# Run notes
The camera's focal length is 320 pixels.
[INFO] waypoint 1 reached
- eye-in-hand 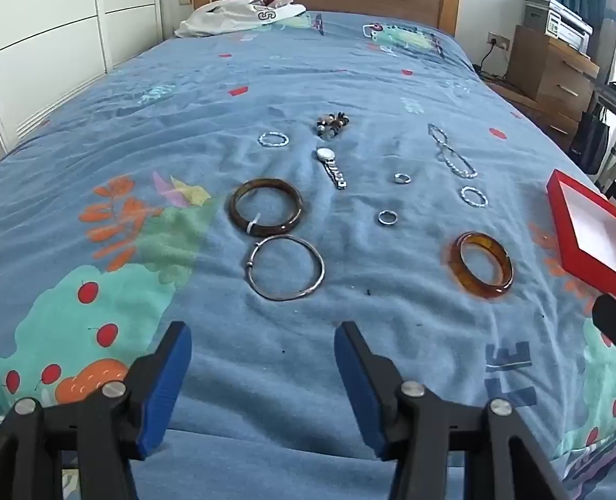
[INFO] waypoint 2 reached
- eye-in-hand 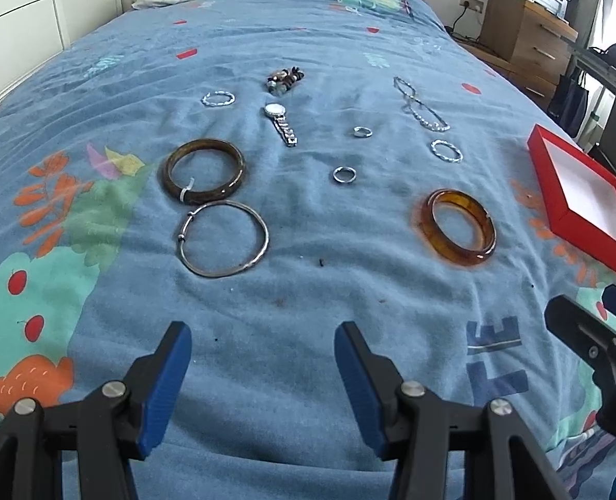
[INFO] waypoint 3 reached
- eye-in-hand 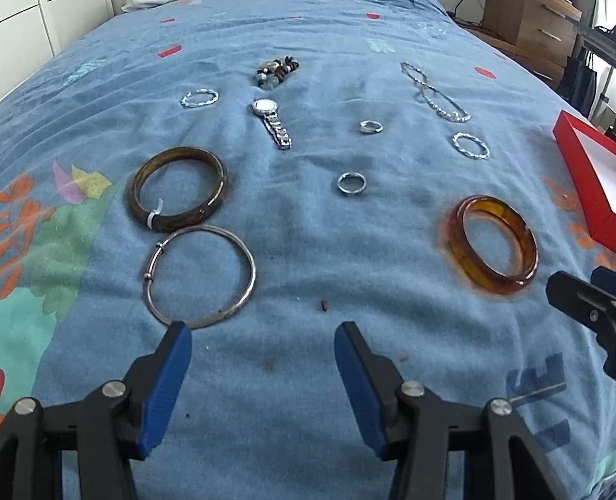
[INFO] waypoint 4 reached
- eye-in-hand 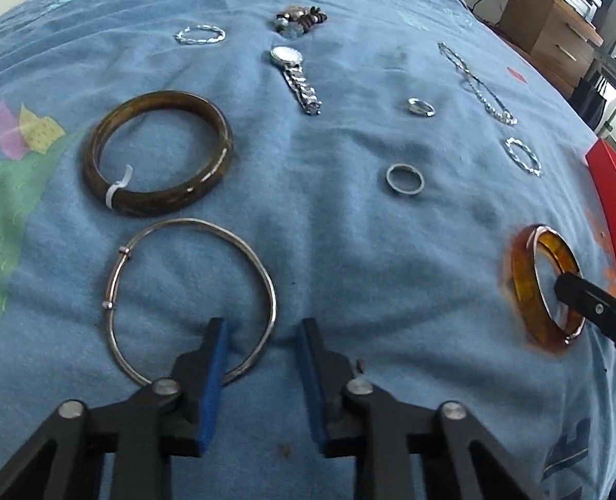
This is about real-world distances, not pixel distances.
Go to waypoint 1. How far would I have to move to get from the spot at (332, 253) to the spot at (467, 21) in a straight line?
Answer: Approx. 2.008m
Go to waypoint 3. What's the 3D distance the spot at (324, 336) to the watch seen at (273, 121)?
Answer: Approx. 0.197m
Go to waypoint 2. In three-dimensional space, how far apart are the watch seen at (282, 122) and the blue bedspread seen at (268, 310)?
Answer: Approx. 0.218m
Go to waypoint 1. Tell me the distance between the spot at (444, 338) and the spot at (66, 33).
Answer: Approx. 1.516m
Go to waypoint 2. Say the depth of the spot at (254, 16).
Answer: Approx. 0.709m
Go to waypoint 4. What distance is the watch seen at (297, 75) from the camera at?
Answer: Approx. 0.189m
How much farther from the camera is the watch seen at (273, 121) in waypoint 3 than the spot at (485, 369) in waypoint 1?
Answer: 0.049m
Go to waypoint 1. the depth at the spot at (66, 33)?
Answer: Approx. 0.772m
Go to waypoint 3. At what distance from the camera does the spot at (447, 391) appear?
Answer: Approx. 0.139m
